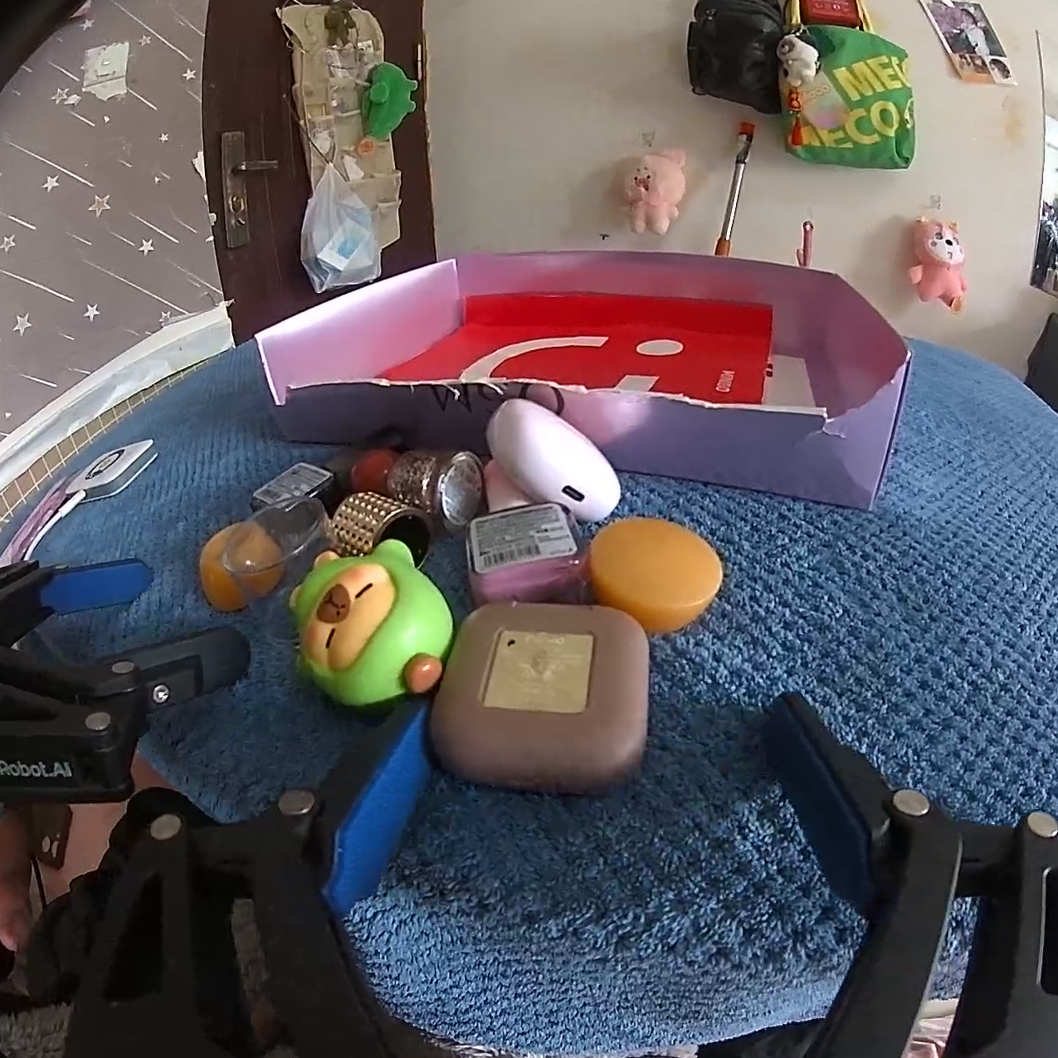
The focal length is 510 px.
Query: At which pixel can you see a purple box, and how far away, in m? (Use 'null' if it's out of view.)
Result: column 684, row 455, 0.192 m
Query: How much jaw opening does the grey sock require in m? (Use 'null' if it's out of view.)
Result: null
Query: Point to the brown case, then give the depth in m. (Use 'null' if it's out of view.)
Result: column 547, row 695, 0.107 m
